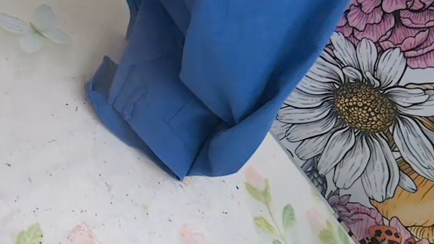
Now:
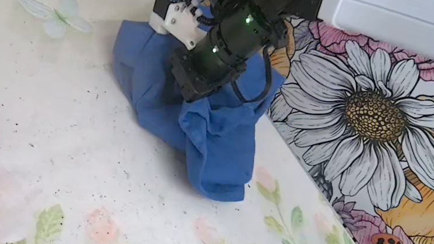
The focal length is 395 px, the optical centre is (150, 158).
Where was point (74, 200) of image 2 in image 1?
[54, 218]
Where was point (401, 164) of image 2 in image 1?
[394, 154]
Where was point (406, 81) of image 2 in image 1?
[394, 69]
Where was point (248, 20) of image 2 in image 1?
moved
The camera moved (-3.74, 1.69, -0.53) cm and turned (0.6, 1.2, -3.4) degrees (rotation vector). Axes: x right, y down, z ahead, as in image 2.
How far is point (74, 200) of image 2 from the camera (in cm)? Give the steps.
Match in image 1: (54, 218)
Lens distortion: small
Without the rotation = (54, 218) rotated by (-0.6, -1.2, 3.4) degrees = (41, 216)
Shift in x = 41 - 74 = -33 px
Pixels from centre = 41 - 150 = -109 px
Depth = (focal length * move right - pixels from centre * move ahead) / shift = (395 * (-3.74) - (-109) * (-0.53)) / (-33) = (-1477.3 - 57.77) / (-33) = -1535.07 / (-33) = 46.5 cm
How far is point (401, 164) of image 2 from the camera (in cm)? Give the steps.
Match in image 1: (394, 154)
Lens distortion: small
Without the rotation = (394, 154) rotated by (-0.6, -1.2, 3.4) degrees = (382, 172)
Shift in x = 382 - 401 = -19 px
Pixels from centre = 382 - 150 = 232 px
Depth = (focal length * move right - pixels from centre * move ahead) / shift = (395 * (-3.74) - 232 * (-0.53)) / (-19) = (-1477.3 - (-122.96)) / (-19) = -1354.34 / (-19) = 71.3 cm
